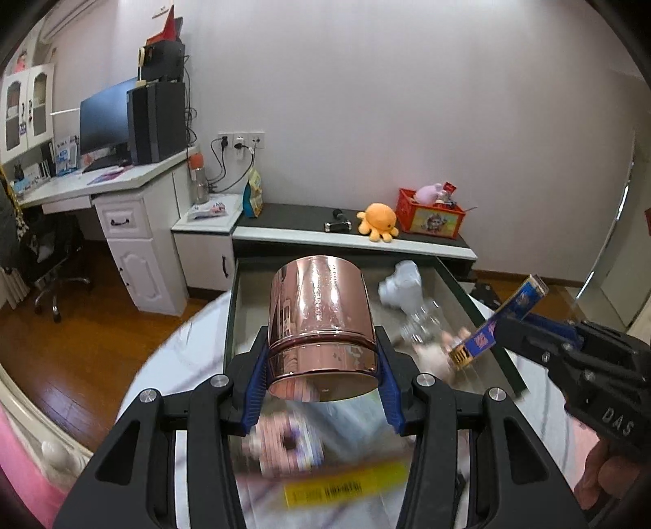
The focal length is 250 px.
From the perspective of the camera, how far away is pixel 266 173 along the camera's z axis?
1220 mm

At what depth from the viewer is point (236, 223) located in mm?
1085

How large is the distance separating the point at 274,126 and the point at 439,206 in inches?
36.09

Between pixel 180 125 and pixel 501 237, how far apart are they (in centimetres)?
208.4

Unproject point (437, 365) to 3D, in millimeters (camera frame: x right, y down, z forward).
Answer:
(117, 97, 217)

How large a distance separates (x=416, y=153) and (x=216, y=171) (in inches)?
41.86

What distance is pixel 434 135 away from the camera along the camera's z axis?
42.78 inches

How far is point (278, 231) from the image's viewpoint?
3.518 ft

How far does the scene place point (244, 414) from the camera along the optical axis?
6.5 cm

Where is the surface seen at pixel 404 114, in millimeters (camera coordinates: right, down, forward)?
(422, -768, 1033)

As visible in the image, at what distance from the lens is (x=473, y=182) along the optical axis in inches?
48.24

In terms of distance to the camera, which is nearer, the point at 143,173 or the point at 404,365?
the point at 404,365

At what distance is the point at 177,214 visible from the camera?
1020mm

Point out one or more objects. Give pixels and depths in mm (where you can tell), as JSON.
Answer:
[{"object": "open box", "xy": [465, 305], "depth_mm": 276}, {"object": "clear bottle", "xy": [423, 322]}, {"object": "yellow box", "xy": [346, 484]}]

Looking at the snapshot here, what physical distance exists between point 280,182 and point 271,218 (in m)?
0.235

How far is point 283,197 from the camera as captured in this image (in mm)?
1298

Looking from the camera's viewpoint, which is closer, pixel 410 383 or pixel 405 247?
pixel 410 383

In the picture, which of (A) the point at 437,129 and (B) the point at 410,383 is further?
(A) the point at 437,129
